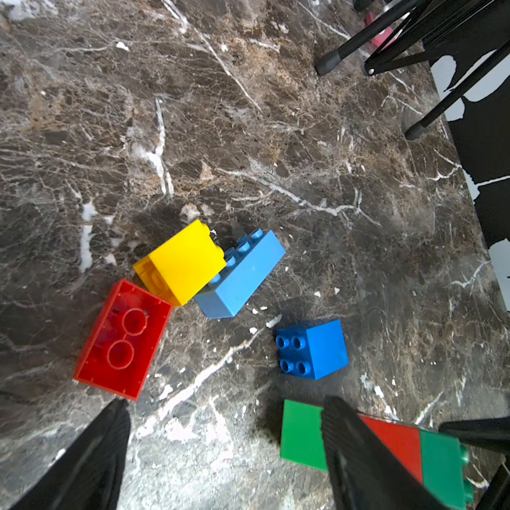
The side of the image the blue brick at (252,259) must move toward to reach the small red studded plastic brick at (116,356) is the left.
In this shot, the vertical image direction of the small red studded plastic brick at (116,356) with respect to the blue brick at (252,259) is down.
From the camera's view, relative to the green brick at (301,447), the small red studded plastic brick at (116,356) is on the left.
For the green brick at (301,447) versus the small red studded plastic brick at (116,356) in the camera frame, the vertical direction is down.
